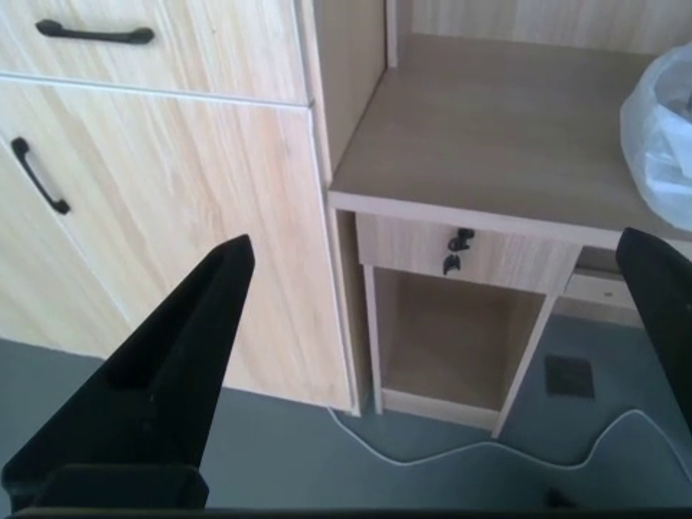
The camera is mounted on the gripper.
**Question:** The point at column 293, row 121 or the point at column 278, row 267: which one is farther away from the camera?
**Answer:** the point at column 278, row 267

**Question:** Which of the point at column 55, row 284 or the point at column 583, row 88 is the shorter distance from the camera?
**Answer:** The closer one is the point at column 583, row 88.

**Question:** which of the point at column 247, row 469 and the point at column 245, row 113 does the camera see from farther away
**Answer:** That would be the point at column 247, row 469.

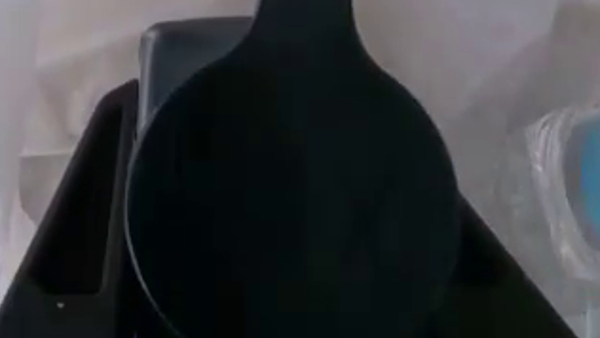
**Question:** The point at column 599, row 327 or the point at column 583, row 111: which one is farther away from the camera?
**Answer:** the point at column 599, row 327

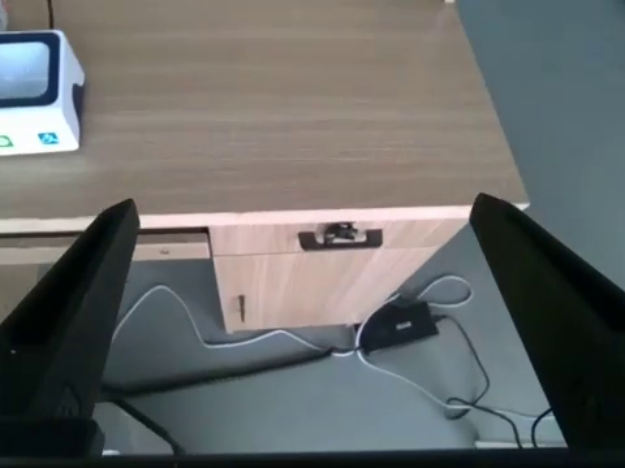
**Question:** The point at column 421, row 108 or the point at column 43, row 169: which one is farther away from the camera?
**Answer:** the point at column 421, row 108

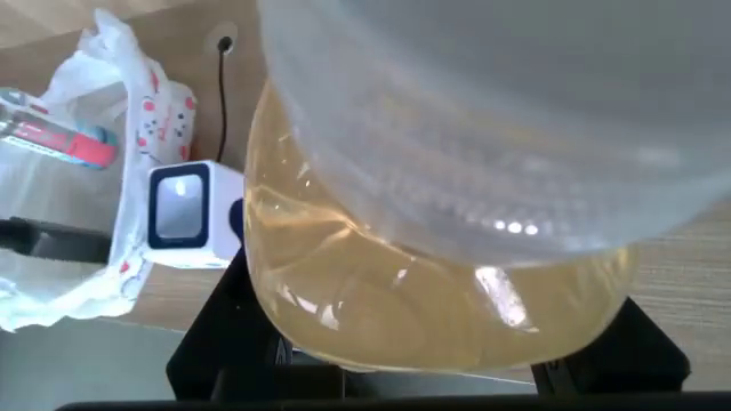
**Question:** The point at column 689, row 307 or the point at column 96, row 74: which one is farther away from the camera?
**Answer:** the point at column 96, row 74

